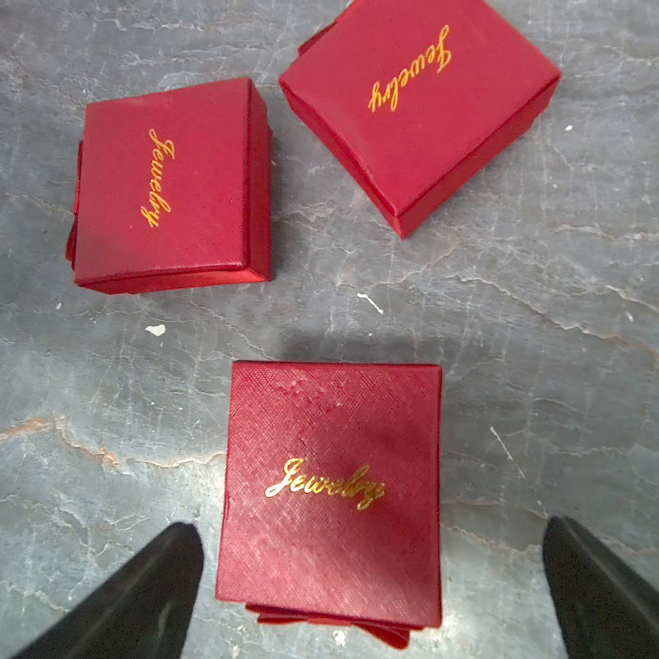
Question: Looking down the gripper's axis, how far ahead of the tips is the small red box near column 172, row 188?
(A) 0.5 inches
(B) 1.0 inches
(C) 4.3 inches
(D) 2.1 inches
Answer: C

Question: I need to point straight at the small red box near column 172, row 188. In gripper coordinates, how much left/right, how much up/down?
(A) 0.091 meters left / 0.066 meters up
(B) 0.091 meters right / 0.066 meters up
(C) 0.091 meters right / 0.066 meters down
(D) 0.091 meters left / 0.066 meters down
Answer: A

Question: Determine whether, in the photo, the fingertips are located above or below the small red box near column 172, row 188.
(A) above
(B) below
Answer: B

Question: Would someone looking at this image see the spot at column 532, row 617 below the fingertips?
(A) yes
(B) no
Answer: A

